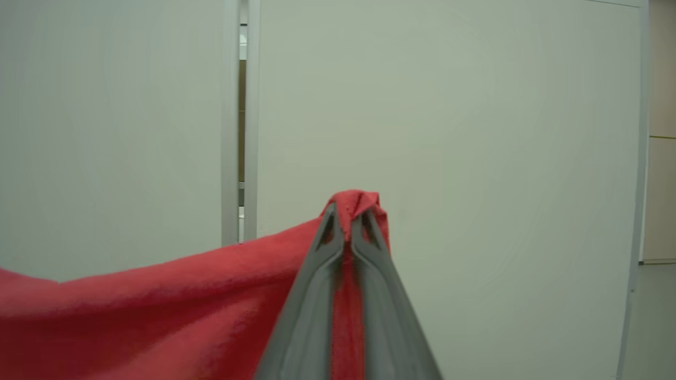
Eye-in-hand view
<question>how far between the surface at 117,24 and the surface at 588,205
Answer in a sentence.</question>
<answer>It comes to 122.2 cm.</answer>
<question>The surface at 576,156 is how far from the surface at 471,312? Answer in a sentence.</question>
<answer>They're about 46.0 cm apart.</answer>
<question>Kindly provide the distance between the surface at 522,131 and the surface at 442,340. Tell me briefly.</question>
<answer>About 54.6 cm apart.</answer>
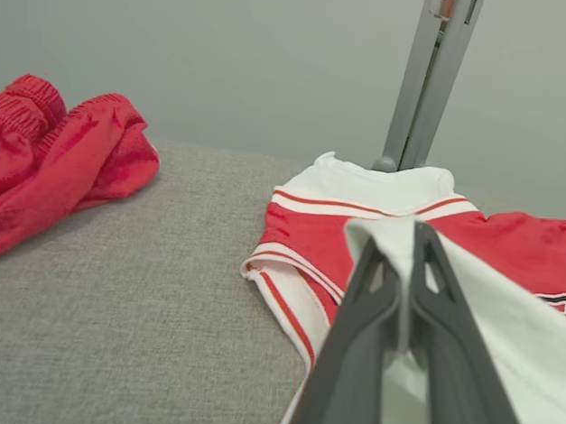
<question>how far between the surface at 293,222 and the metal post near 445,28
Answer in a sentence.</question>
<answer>It comes to 45.1 cm.</answer>
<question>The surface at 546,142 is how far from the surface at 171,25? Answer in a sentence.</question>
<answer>They're about 58.8 cm apart.</answer>
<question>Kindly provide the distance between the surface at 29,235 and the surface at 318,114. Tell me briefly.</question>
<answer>About 47.2 cm apart.</answer>
